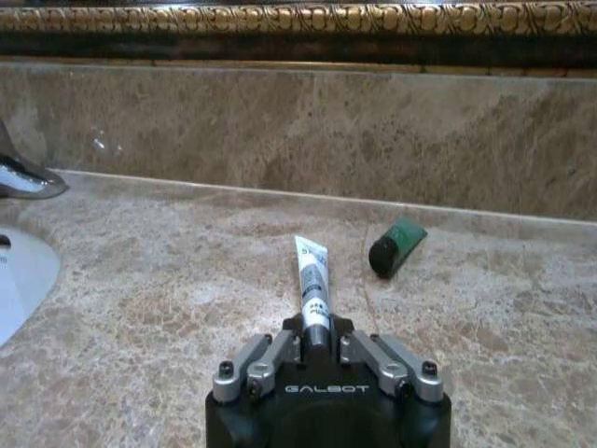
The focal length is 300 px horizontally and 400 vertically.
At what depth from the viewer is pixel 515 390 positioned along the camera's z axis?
19.9cm

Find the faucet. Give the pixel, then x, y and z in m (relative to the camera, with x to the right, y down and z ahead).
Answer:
(23, 176), at (-0.371, -0.052, 0.404)

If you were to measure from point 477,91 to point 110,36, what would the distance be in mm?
463

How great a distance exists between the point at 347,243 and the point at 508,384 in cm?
16.8

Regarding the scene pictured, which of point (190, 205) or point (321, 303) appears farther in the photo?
point (190, 205)

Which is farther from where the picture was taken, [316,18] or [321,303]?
[316,18]

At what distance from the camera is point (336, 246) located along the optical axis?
1.057 feet

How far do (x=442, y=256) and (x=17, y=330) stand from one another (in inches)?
14.83

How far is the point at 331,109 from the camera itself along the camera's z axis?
37.7 centimetres

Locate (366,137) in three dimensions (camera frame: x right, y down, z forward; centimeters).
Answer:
(8.0, -8.5, 37.7)

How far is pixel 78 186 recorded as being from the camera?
0.446 meters

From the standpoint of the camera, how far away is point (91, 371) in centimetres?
20.9

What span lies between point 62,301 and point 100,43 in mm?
287

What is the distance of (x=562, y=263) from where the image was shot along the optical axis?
0.973 feet

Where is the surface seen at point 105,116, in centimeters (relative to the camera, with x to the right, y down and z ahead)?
(-28.6, -12.4, 44.1)

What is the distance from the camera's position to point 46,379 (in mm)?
205

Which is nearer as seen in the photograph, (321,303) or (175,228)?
(321,303)

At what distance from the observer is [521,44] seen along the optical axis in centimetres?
31.7

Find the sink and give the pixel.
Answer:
(20, 280)
